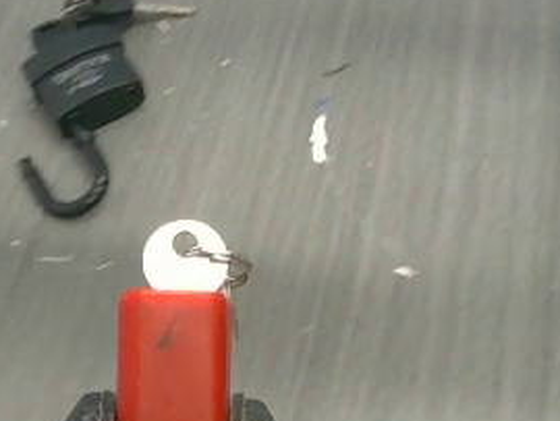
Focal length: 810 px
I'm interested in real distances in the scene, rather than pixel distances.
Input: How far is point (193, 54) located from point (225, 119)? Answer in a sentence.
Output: That's roughly 0.055 metres.
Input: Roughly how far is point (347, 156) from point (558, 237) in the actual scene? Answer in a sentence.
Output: It comes to 0.109 metres.
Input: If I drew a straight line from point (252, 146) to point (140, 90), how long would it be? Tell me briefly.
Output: Roughly 0.070 metres.
